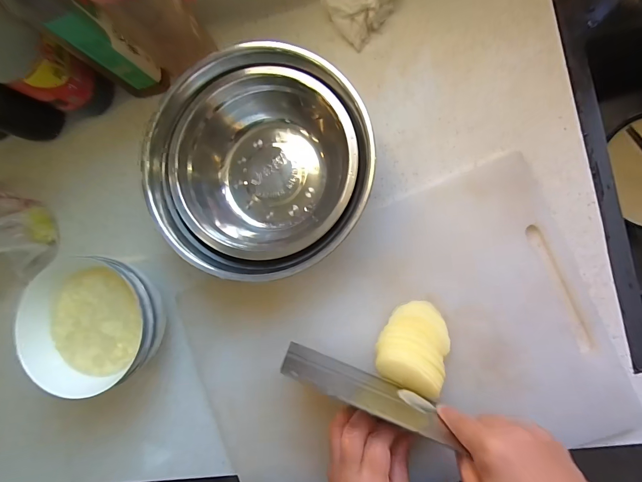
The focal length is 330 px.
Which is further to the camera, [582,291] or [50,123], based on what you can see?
[50,123]

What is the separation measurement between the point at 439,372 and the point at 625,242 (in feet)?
0.840

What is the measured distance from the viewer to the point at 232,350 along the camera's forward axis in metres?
0.421

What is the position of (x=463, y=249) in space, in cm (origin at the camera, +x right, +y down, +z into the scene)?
(16.4, 1.0, 38.0)

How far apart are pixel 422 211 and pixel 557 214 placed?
0.150 metres

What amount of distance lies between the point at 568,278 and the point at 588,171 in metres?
0.126

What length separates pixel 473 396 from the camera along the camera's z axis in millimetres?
365

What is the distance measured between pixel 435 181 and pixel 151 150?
32.3 cm

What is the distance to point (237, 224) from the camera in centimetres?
40.1

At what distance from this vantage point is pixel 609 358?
362 millimetres

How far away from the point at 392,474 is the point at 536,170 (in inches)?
14.06

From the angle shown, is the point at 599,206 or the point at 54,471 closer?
the point at 599,206

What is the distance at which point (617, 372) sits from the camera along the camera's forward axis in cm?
36.0

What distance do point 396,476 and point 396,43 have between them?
47.8 cm

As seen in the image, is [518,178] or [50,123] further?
[50,123]

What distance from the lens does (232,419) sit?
413 millimetres

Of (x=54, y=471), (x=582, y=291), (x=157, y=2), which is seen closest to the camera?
(x=157, y=2)

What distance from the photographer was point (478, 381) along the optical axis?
1.205 ft

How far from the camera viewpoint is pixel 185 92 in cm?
36.9

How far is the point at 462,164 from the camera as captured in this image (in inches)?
15.40

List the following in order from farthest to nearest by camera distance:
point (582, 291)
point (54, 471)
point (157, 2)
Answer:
point (54, 471) > point (582, 291) > point (157, 2)

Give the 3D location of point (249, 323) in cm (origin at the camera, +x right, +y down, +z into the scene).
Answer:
(-9.0, 10.4, 41.8)

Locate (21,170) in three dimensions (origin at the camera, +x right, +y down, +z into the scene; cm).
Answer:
(-42.9, -10.0, 47.3)
